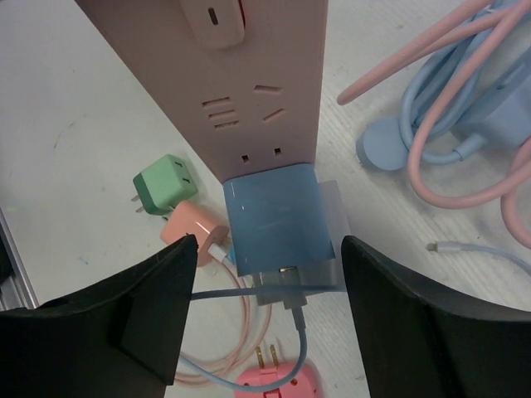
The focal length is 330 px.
distance gripper fingertips→the pink plug at (303, 385)?
[A] 0.070 meters
[B] 0.150 meters
Answer: B
